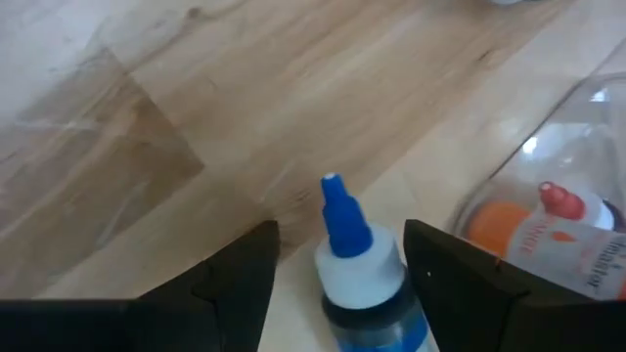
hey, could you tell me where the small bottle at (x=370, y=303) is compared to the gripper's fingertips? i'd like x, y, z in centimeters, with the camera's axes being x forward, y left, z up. (-1.3, -0.7, -1.9)
